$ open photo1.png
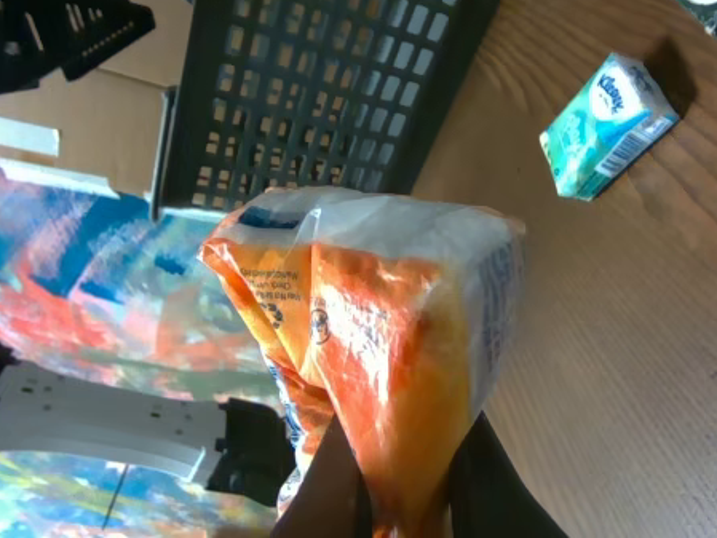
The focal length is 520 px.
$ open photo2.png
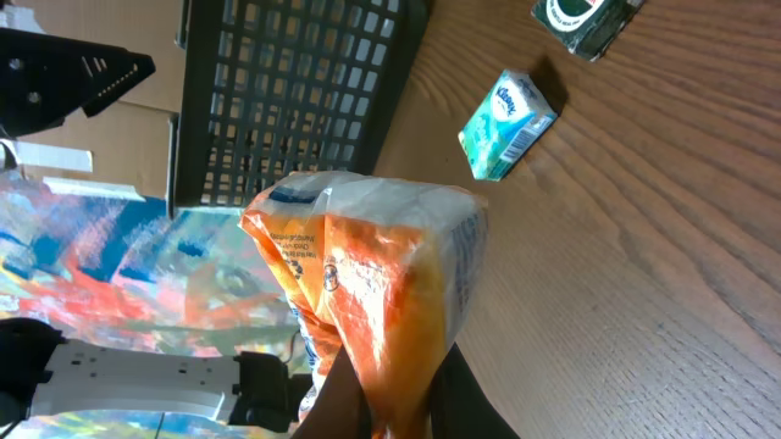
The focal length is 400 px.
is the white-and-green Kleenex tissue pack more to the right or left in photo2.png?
Right.
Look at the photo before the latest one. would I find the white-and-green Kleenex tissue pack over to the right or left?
Right.
